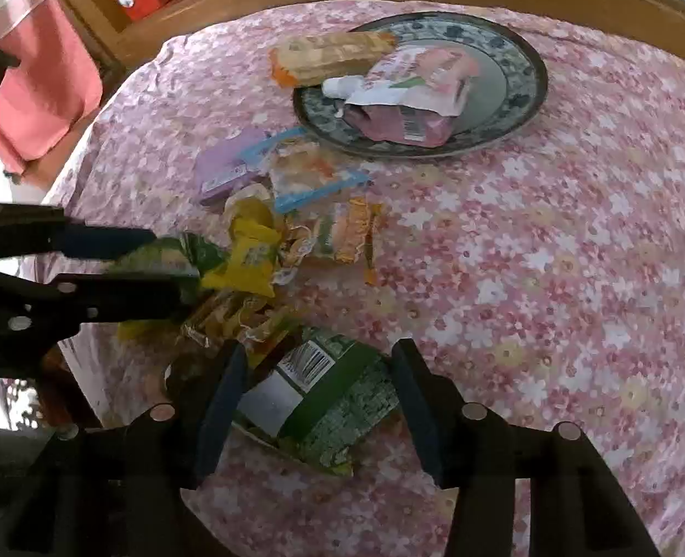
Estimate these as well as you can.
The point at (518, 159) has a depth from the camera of 153 millimetres.
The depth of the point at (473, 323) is 131 millimetres.
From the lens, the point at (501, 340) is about 124 millimetres away.
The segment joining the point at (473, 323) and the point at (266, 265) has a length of 92 millimetres.
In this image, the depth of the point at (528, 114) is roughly 149 millimetres.
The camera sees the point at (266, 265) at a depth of 145 millimetres.
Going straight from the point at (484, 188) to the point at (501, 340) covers 75 millimetres.
